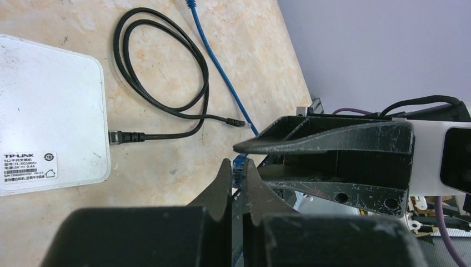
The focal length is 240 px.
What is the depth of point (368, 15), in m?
0.62
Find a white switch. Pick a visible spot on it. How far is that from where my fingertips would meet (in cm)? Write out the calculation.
Where the fingertips would meet: pixel (239, 164), depth ≈ 14.9 cm
White switch: pixel (50, 111), depth ≈ 16.5 cm
Forward = object depth − fingertip depth = 16.5 − 14.9 = 1.6 cm
Right of the fingertips ≈ -13.1 cm
Down from the fingertips ≈ -3.5 cm
Distance = √(forward² + right² + down²) = √(1.6² + (-13.1)² + (-3.5)²) = 13.7 cm
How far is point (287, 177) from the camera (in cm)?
17.9
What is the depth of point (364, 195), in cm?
17.1
